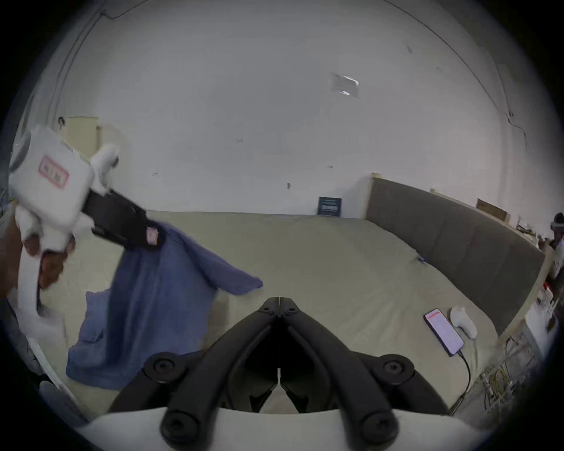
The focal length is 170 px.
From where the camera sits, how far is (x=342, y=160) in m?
1.045

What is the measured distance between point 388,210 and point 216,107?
4.089ft

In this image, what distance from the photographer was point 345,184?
1.109m

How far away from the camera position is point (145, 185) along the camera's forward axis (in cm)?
96.0

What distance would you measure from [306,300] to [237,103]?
112.3 centimetres

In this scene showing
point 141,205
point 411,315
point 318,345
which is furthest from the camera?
point 141,205

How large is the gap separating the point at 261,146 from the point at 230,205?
0.436 meters

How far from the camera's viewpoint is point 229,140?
3.078 ft

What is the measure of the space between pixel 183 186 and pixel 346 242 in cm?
107.5

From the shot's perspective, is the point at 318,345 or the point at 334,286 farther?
the point at 334,286

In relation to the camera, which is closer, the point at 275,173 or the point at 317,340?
the point at 317,340

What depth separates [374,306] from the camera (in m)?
0.375

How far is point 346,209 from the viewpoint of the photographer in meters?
1.175

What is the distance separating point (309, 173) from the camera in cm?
106.5

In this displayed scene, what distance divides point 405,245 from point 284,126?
968 millimetres

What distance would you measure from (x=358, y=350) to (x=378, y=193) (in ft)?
3.173

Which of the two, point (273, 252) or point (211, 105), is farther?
point (211, 105)

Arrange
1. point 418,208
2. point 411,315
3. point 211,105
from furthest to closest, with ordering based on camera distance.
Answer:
1. point 211,105
2. point 418,208
3. point 411,315

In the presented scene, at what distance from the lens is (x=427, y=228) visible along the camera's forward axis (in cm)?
55.8

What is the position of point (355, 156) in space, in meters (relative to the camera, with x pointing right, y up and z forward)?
(0.515, 0.489, 1.038)

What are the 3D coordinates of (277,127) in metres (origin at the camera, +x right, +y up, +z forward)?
(-0.031, 0.623, 0.939)

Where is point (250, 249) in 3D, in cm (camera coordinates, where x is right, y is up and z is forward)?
(-12.3, -9.0, 63.4)

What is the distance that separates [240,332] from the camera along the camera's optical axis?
68 millimetres
